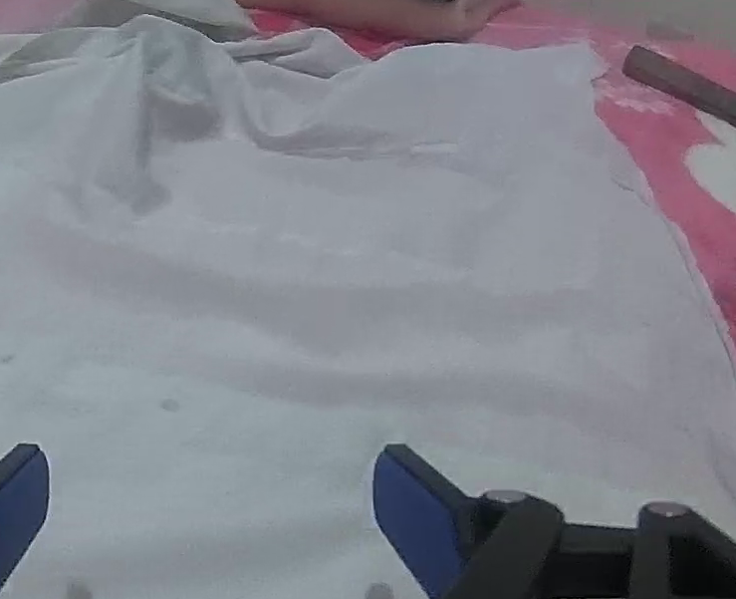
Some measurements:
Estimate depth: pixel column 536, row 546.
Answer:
about 9.3 cm
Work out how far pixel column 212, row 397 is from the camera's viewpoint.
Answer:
about 24.0 cm
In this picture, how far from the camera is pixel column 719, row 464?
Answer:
about 24.3 cm
